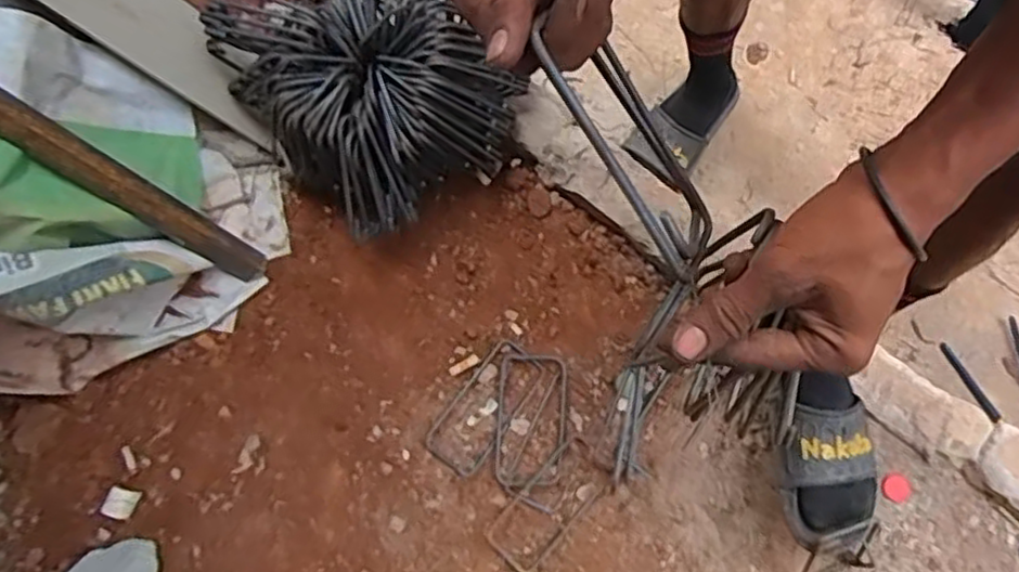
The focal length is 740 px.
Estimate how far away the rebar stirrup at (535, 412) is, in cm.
84.8
